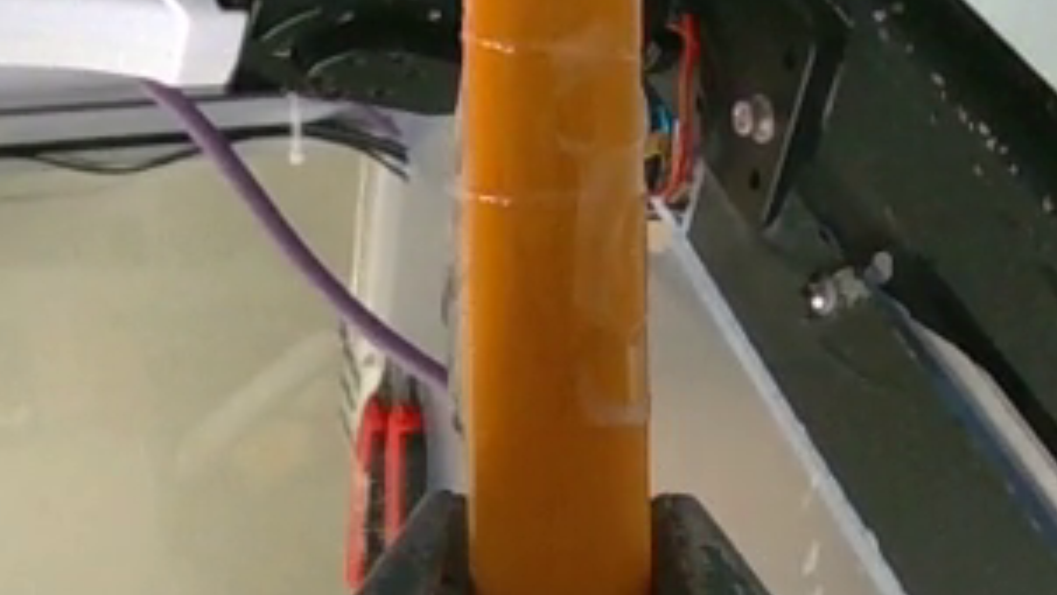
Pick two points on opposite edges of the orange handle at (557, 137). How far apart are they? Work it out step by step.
Physical size ≈ 1.4 cm
Edges: (462, 139), (640, 136)
Apparent size = √((640 - 462)² + (139 - 136)²) = 178 px
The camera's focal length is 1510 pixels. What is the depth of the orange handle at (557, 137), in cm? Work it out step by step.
Depth = focal length × physical size / apparent size = 1510 × 1.4 / 178 = 11.9 cm
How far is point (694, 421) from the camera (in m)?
0.514
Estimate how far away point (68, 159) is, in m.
0.786
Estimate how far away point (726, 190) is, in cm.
46.0
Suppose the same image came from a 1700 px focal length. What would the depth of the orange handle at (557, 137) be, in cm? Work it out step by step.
Depth = focal length × physical size / apparent size = 1700 × 1.4 / 178 = 13.4 cm
